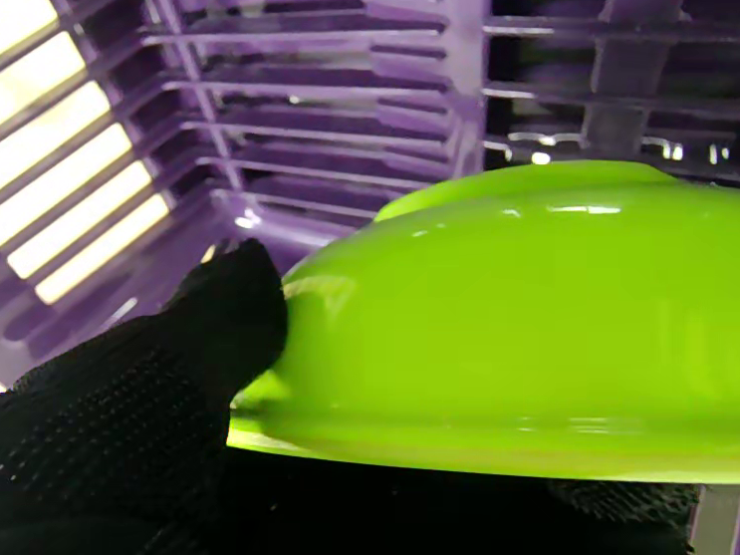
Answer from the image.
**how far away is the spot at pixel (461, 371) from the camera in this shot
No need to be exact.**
It's about 84mm away.

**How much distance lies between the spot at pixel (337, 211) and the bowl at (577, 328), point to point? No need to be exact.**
It comes to 191mm.

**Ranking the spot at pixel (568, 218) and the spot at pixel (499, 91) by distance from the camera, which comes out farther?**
The spot at pixel (499, 91) is deeper.

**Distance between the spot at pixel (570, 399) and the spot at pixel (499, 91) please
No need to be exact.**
The distance is about 136mm.

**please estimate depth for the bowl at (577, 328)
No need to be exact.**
It's roughly 82mm from the lens.

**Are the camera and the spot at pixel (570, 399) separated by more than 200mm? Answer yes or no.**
No.

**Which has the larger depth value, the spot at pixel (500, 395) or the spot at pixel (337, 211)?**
Probably the spot at pixel (337, 211).

